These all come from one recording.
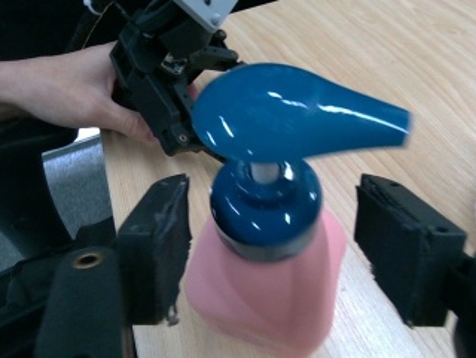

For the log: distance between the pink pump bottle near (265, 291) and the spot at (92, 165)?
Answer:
Roughly 1161mm in a straight line.
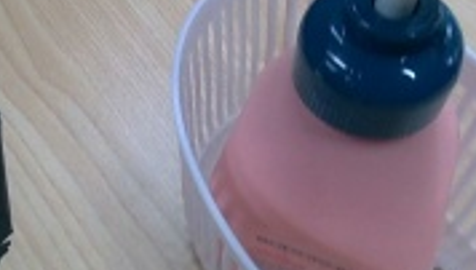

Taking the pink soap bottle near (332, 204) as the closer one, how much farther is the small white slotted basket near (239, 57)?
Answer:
Depth difference is 64mm.
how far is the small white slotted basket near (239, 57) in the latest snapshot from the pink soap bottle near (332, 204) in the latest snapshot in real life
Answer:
About 83mm.
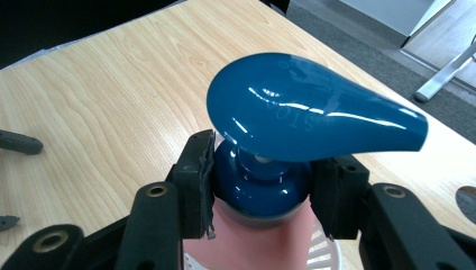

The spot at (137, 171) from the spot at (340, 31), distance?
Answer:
Just about 1514mm.
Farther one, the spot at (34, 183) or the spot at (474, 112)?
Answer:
The spot at (474, 112) is further.
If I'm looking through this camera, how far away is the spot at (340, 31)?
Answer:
Approximately 1440mm.
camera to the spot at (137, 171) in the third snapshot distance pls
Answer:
Roughly 283mm from the viewpoint.
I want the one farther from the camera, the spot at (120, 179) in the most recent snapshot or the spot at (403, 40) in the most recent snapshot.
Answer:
I think the spot at (403, 40) in the most recent snapshot.
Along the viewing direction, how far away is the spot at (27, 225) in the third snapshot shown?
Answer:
Roughly 248mm from the viewpoint.
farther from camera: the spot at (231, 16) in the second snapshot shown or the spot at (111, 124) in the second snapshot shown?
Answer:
The spot at (111, 124) in the second snapshot shown, it's more distant.
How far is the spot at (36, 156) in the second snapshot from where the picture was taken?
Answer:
It's 264mm away.
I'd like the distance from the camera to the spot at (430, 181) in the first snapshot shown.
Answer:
Maybe 248mm.
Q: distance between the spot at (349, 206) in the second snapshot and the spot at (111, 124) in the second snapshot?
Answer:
roughly 151mm
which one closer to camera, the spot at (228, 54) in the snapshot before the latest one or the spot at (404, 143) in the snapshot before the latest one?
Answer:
That's the spot at (404, 143) in the snapshot before the latest one.
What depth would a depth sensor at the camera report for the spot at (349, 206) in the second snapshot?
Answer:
The spot at (349, 206) in the second snapshot sits about 152mm away.
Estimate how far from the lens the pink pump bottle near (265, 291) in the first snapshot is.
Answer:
I'd estimate 122mm.
